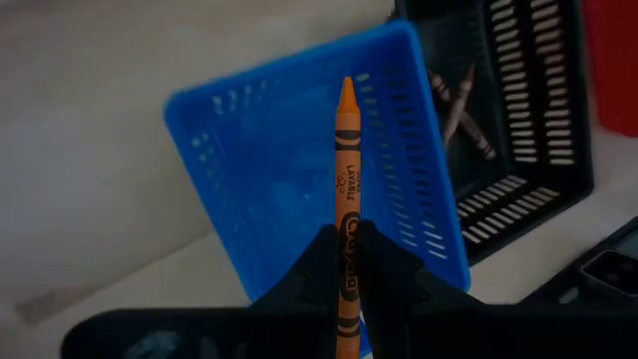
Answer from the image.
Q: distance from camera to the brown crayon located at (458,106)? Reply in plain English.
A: Roughly 220 mm from the viewpoint.
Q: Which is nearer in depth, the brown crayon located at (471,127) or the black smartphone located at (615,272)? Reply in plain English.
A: It looks like the brown crayon is nearer.
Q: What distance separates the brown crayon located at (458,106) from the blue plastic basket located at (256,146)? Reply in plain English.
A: Looks like 139 mm.
